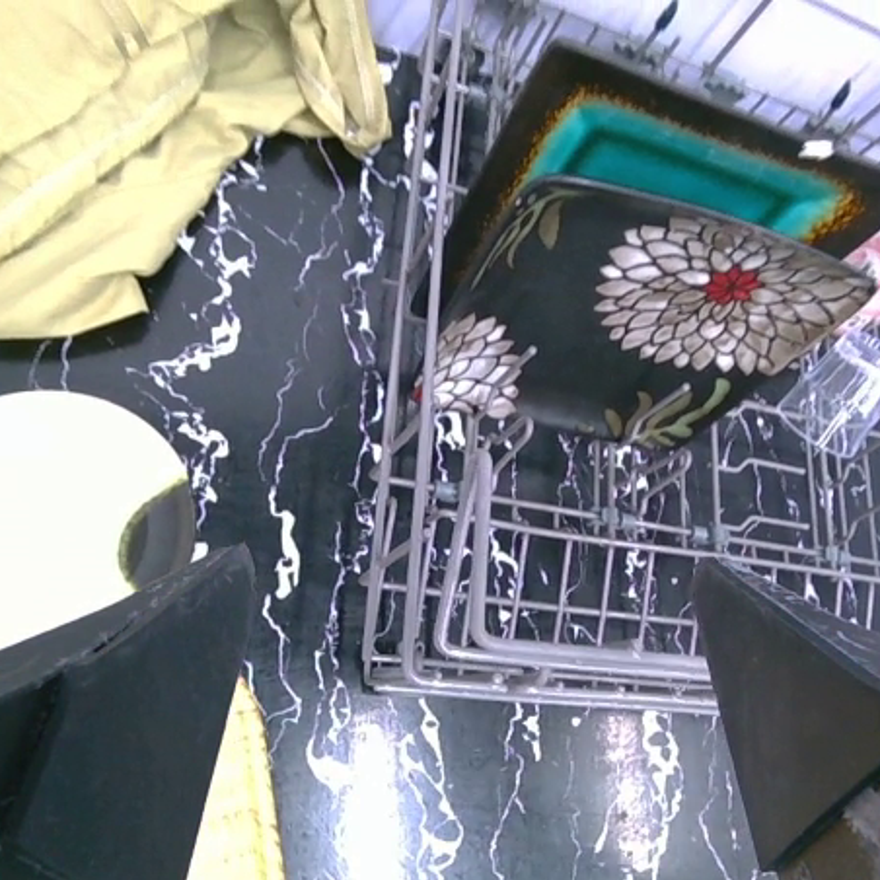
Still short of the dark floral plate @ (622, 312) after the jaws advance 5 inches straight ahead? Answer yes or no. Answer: Yes
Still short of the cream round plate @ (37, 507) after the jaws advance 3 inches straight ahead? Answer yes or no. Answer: Yes
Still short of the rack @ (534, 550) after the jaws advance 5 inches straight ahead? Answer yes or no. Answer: Yes
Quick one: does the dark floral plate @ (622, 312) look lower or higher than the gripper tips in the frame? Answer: Higher
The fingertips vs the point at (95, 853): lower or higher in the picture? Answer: Higher
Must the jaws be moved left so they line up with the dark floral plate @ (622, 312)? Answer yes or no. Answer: No
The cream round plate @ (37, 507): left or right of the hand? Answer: Left
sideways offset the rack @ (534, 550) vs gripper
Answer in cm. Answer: Right: 3.2 centimeters
